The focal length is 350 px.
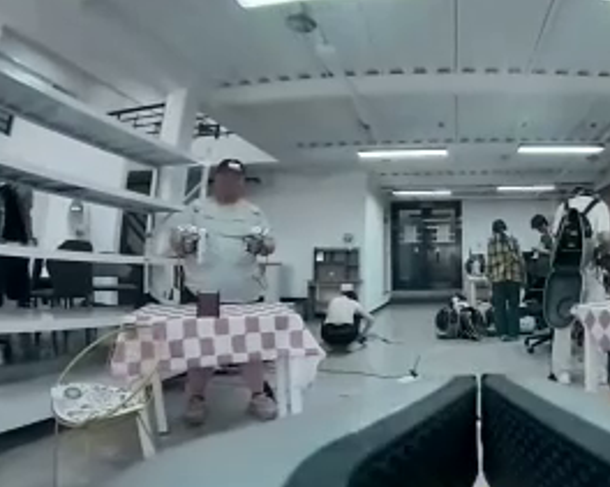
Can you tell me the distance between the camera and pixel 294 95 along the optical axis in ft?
11.98

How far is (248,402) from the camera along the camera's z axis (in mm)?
2660

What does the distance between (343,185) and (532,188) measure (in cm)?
309.6

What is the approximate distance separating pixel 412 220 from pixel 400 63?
3.07 meters

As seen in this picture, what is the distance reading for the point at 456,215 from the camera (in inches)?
209.46

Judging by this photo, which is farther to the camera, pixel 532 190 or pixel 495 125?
pixel 532 190

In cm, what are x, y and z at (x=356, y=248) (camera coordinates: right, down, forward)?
(81.5, 8.1, 573.4)

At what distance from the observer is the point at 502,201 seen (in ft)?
15.97

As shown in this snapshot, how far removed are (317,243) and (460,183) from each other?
8.360 feet

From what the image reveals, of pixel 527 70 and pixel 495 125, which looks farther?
pixel 495 125

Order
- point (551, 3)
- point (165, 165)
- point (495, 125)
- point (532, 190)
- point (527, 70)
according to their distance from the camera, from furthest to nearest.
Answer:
point (532, 190)
point (495, 125)
point (165, 165)
point (527, 70)
point (551, 3)

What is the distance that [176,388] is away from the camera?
2.90 m

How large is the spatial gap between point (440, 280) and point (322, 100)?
3331 millimetres

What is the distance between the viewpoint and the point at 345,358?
3762 millimetres

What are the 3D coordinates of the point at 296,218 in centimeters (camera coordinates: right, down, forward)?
(-14.2, -42.3, 618.1)

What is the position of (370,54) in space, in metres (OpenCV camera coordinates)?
(0.487, -1.736, 2.950)

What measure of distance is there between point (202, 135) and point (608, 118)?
6.37 m

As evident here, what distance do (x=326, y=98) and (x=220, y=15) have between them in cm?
134.8

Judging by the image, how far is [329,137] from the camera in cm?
516.0

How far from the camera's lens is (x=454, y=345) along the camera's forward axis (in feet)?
12.66

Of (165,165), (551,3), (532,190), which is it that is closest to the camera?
(551,3)

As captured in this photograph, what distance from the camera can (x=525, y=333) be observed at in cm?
389.1

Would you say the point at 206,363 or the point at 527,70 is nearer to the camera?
the point at 206,363
